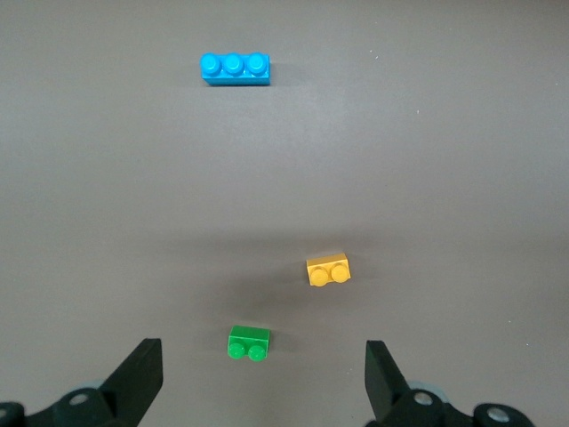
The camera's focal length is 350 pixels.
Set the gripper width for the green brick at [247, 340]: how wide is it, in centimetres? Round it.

Maybe 6 centimetres.

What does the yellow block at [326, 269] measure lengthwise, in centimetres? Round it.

I'd guess 6 centimetres.

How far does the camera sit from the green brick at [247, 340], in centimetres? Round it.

Roughly 54 centimetres.

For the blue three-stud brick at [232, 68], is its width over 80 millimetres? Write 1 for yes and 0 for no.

0

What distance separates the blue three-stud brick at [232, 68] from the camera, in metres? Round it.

Roughly 0.47 metres from the viewpoint.

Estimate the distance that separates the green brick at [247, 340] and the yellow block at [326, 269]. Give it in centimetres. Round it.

I'd say 17 centimetres.

